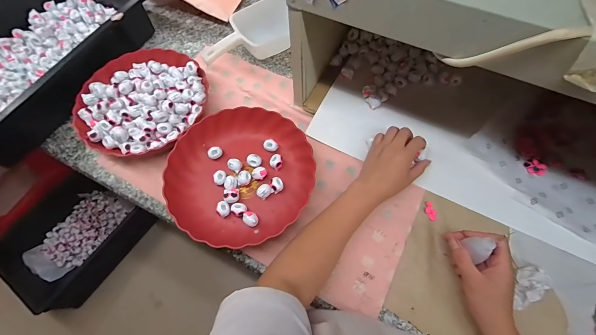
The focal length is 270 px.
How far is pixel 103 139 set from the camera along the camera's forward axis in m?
0.492

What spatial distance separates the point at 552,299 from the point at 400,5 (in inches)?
18.31

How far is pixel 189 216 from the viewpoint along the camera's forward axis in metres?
0.428

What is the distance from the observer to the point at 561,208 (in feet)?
1.388

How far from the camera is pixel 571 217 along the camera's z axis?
1.367ft

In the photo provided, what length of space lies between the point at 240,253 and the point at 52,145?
0.435 metres

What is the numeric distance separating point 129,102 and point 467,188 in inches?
25.42

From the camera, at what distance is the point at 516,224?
450 mm

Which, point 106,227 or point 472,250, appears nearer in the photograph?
point 472,250

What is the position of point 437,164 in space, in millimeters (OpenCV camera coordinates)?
(256, -5, 495)

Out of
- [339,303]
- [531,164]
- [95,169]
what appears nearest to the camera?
[339,303]

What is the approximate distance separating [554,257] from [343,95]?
0.434 m

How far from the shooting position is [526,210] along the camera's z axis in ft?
1.448

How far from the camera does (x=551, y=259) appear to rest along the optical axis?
417 millimetres

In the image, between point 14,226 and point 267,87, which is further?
point 14,226

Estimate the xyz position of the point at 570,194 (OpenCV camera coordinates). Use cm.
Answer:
(43.5, 4.3, 43.1)

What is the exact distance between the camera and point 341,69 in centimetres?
54.9

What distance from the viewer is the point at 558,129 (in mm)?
486

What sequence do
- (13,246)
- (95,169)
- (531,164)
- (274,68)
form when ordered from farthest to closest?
(13,246), (274,68), (95,169), (531,164)

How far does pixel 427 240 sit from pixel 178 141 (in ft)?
1.467

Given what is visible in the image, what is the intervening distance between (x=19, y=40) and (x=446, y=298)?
99.9 cm

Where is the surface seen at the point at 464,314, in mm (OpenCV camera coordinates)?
(237, 210, 385)

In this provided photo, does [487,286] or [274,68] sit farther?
[274,68]
